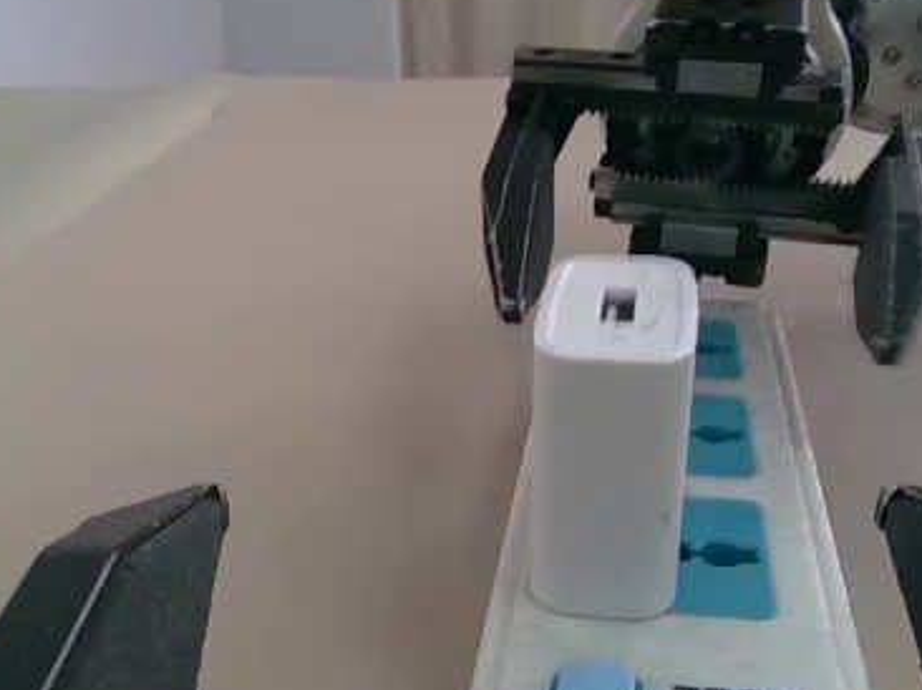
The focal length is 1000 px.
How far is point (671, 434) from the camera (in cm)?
14.7
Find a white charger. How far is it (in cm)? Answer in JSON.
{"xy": [618, 318], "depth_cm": 15.4}
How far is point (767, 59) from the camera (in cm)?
22.1
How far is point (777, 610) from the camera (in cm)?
16.1
